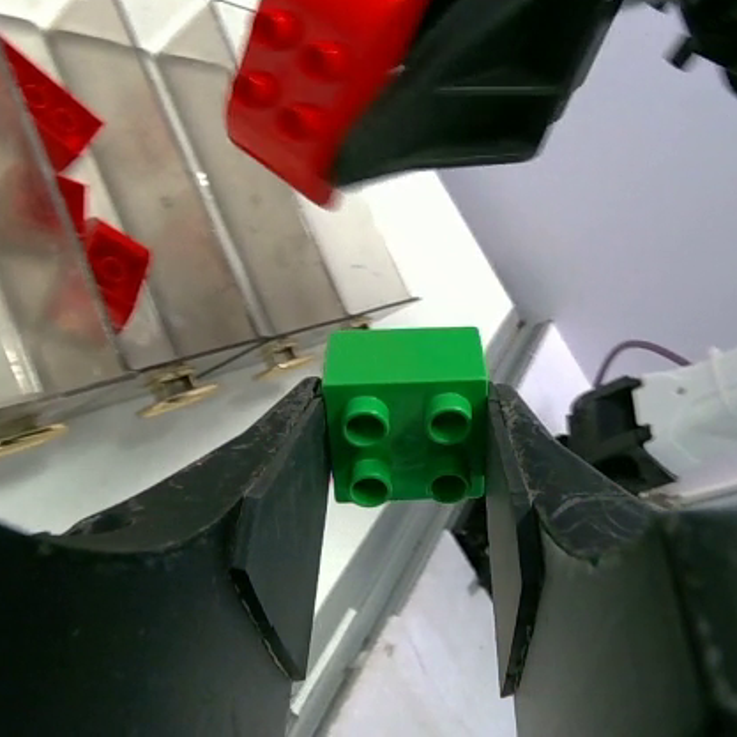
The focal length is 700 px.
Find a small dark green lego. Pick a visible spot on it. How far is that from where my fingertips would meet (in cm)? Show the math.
Where the fingertips would meet: pixel (408, 397), depth ≈ 14.9 cm
Small dark green lego: pixel (402, 391), depth ≈ 13.2 cm
Ahead = object depth - fingertip depth = 13.2 - 14.9 = -1.7 cm
Right of the fingertips ≈ -0.1 cm
Down from the fingertips ≈ -0.3 cm
Straight-line distance = sqrt(ahead^2 + right^2 + down^2) = sqrt((-1.7)^2 + (-0.1)^2 + (-0.3)^2) = 1.7 cm
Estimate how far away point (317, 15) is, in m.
0.168
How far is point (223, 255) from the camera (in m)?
0.443
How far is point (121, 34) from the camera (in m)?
0.365
